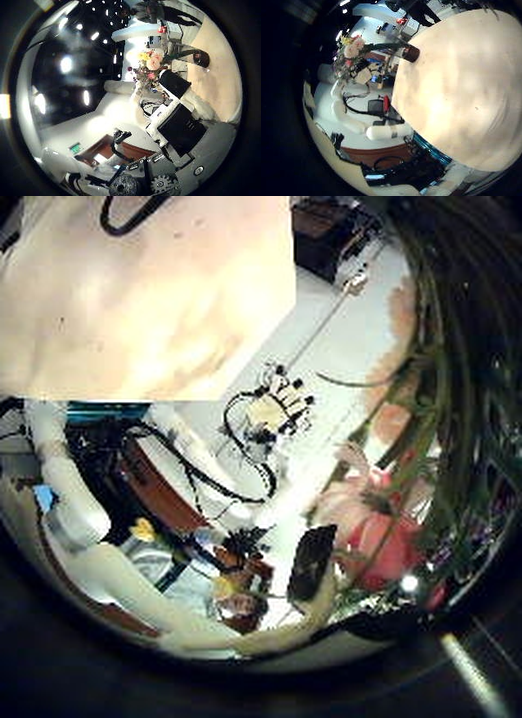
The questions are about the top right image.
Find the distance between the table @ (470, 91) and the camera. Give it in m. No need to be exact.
The table @ (470, 91) sits about 0.10 meters away.
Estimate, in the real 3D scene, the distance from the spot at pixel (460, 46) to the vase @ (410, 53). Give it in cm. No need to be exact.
Close to 30 centimeters.
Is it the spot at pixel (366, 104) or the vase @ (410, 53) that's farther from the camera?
The spot at pixel (366, 104) sits farther back.
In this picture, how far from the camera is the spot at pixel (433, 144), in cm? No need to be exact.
Somewhere near 23 centimeters.
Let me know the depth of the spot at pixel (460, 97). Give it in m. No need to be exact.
The spot at pixel (460, 97) sits about 0.13 meters away.
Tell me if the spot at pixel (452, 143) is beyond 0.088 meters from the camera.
Yep
